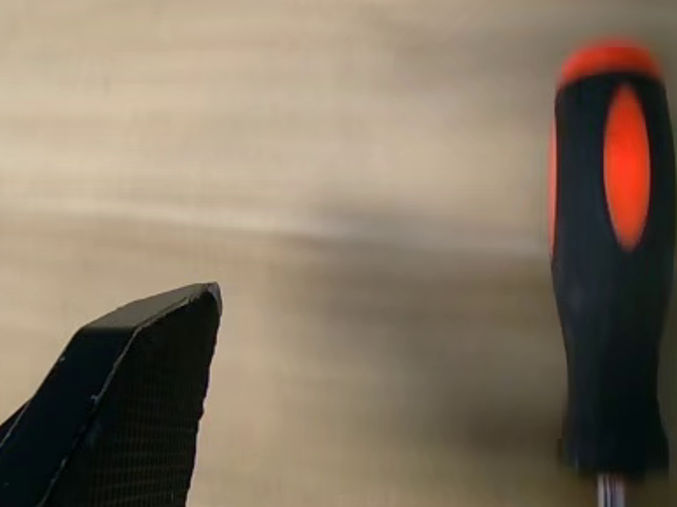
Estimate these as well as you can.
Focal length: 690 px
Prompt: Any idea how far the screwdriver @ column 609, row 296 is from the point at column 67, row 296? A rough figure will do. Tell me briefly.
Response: About 118 mm.

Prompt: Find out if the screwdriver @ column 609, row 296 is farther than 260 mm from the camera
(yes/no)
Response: no

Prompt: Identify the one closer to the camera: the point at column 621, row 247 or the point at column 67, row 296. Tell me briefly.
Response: The point at column 621, row 247 is in front.

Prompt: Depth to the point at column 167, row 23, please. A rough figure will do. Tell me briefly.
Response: Somewhere near 183 mm.

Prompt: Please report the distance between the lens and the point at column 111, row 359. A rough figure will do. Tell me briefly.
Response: Roughly 71 mm from the viewpoint.

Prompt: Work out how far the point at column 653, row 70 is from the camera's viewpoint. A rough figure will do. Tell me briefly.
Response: Looks like 136 mm.

